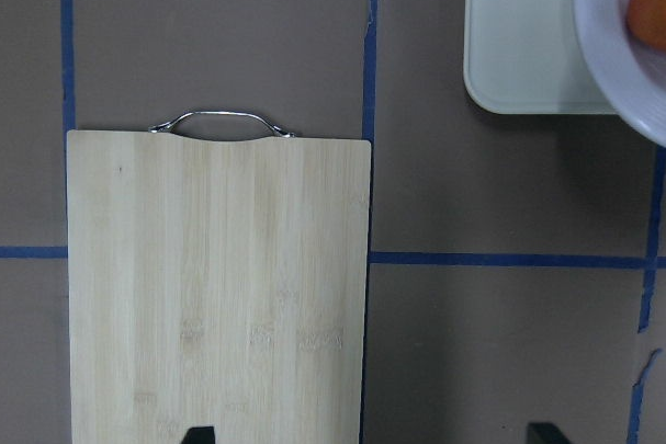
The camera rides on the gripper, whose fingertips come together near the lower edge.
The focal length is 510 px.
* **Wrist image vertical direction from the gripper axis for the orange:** up
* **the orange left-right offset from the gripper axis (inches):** right: 7.8
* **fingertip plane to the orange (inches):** 7.8
